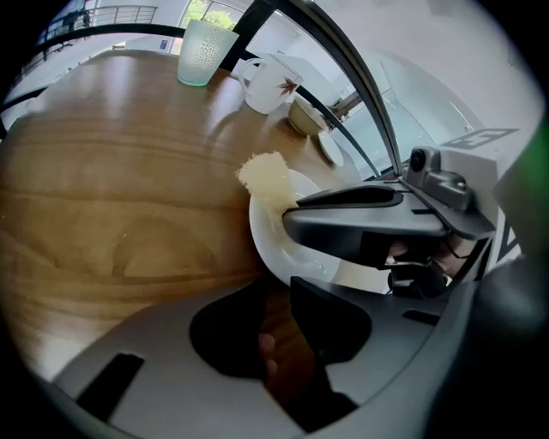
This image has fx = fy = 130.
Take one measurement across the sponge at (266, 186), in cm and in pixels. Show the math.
Real size: about 3.7 cm
Opposite edges: (253, 197), (289, 168)
Size in the image = sqrt((289 - 253)^2 + (197 - 168)^2) = 46 px
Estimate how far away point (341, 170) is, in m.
0.369
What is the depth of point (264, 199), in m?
0.099
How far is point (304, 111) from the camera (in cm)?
21.1
